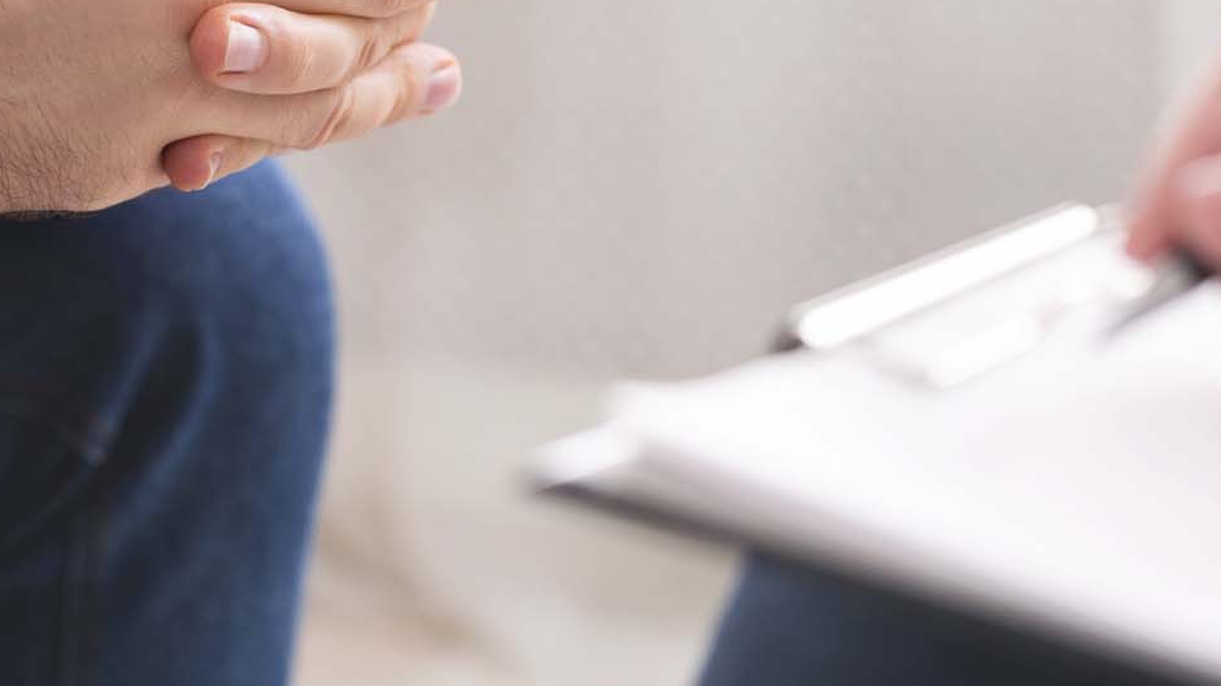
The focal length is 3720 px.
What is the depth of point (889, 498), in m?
0.55
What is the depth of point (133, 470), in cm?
77.9
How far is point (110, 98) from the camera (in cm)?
69.2
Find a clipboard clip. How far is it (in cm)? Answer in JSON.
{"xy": [984, 301], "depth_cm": 63.2}
